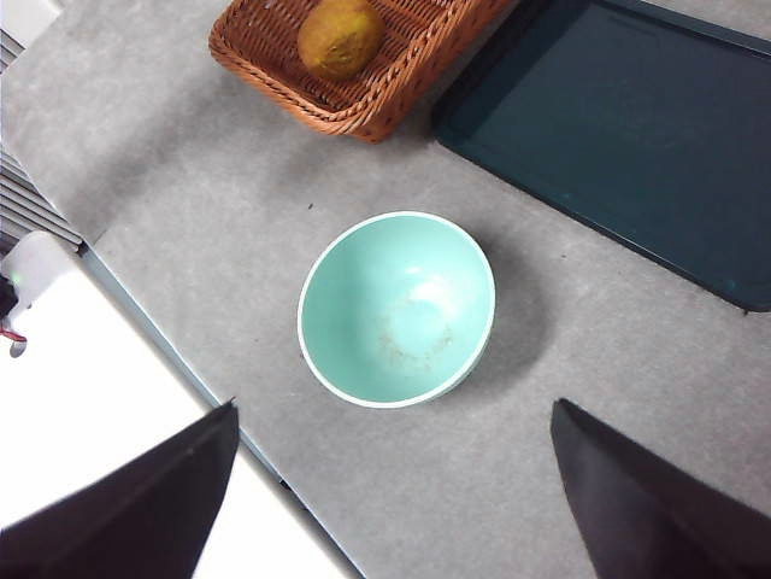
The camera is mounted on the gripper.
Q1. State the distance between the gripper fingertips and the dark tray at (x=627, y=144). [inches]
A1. about 11.9 inches

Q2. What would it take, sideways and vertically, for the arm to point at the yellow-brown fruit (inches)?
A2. 1.5 inches to the left, 3.9 inches up

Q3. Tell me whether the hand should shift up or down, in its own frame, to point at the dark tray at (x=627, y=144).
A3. up

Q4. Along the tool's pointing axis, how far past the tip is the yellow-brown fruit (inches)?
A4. about 13.2 inches

